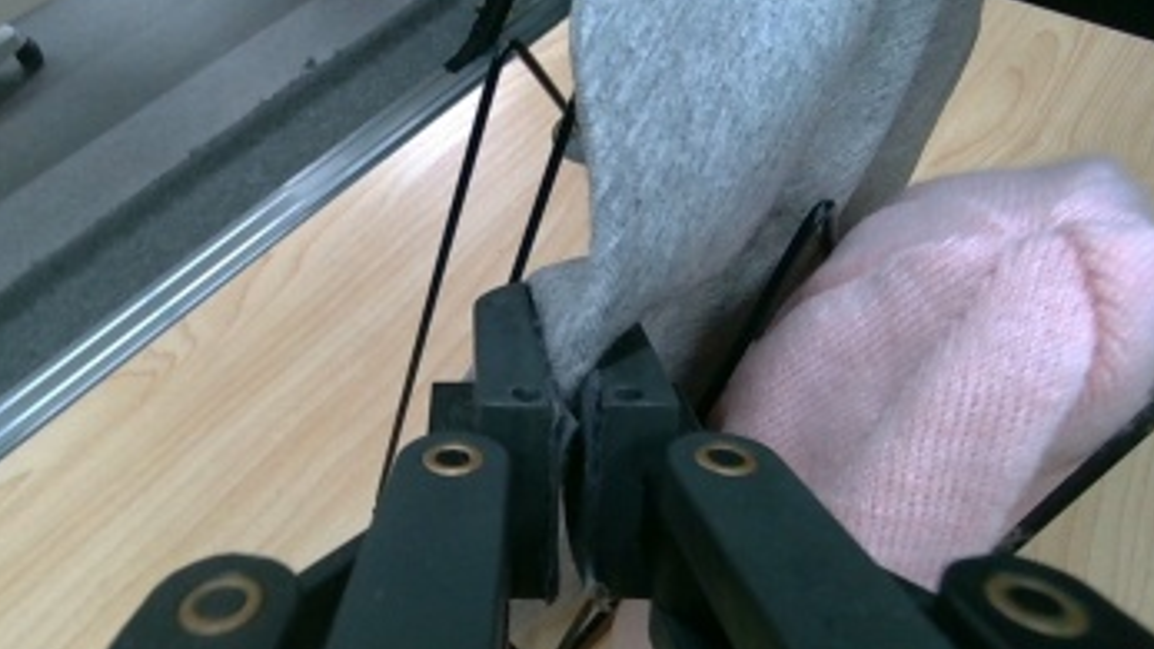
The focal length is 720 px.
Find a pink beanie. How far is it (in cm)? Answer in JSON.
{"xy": [956, 361], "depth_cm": 11.5}
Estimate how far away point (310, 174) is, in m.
1.262
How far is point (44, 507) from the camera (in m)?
0.324
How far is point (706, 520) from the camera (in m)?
0.064
